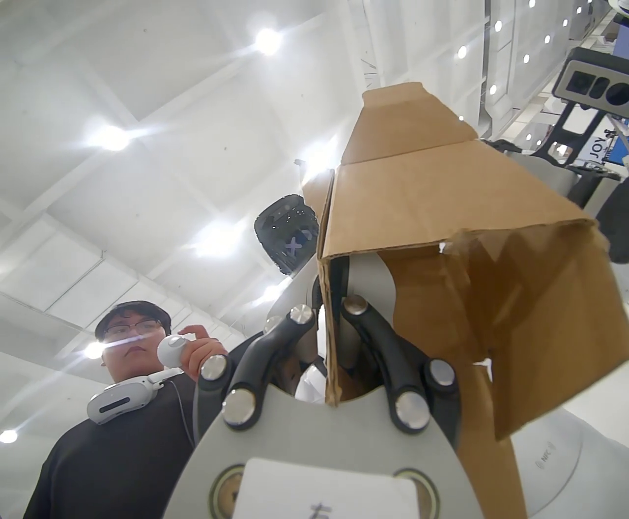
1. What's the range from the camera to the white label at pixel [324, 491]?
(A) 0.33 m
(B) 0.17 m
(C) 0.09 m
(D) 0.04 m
(D) 0.04 m
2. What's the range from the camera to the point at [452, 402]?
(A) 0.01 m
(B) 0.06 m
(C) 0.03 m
(B) 0.06 m
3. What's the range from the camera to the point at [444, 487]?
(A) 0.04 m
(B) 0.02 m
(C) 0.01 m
(A) 0.04 m
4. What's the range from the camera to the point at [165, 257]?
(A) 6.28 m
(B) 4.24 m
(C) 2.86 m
(B) 4.24 m
